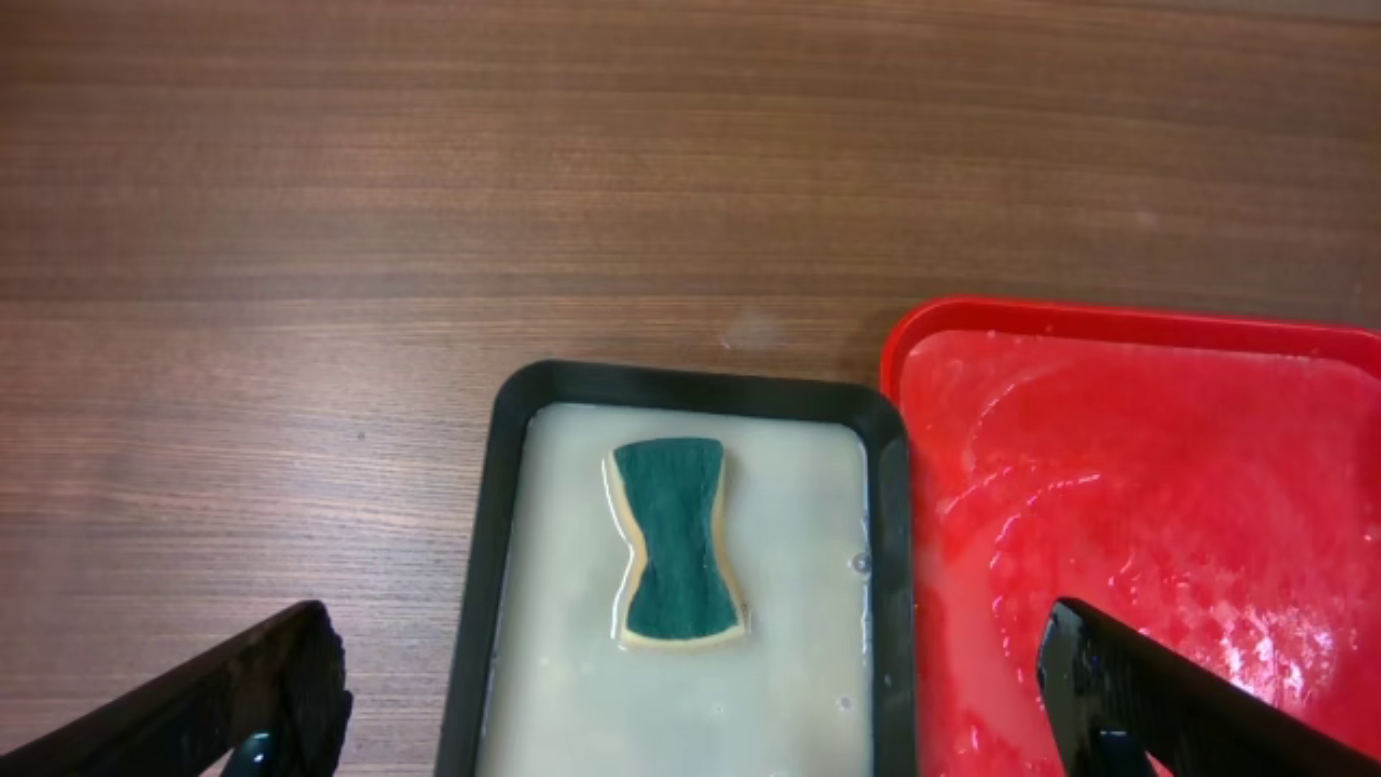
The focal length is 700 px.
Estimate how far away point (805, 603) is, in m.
0.33
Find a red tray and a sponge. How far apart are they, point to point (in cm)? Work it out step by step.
Red tray: pixel (1125, 432), depth ~ 36.0 cm
Sponge: pixel (678, 611), depth ~ 29.7 cm
Difference across the image ~ 24.1 cm
Depth difference = 36.0 - 29.7 = 6.3 cm
Distance = sqrt(difference across the image**2 + depth difference**2) = sqrt(24.1**2 + 6.3**2) = 24.9 cm
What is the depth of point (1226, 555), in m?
0.34
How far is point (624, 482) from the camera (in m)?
0.32
